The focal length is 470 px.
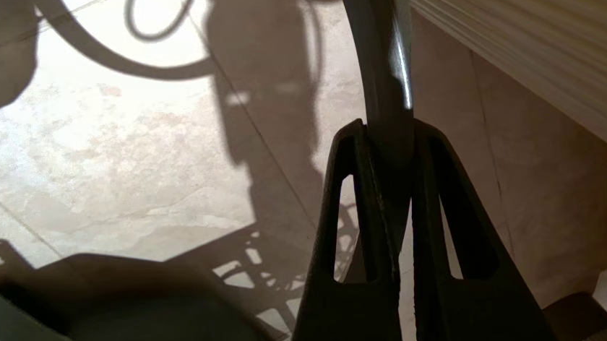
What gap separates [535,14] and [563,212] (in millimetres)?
702

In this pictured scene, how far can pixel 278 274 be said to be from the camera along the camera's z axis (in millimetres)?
767

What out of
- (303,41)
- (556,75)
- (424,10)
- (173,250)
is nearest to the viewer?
(556,75)

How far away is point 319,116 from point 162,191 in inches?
9.02

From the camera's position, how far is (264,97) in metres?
0.59

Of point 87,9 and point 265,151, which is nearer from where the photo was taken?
point 87,9

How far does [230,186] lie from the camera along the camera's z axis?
65.5 cm

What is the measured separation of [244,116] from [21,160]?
0.26 metres

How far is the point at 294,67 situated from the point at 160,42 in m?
0.15

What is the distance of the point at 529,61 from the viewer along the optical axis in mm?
300

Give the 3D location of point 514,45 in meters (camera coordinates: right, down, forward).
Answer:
(0.148, -0.088, 0.309)

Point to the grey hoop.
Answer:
[368, 1]

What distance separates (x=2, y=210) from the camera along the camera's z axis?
1.998 feet

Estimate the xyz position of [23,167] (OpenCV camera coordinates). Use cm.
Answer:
(-32.5, -0.4, 58.2)

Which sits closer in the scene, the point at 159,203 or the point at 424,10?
the point at 424,10

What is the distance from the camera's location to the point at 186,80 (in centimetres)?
56.0

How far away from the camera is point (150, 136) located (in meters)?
0.59

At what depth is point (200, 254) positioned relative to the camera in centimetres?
70.9
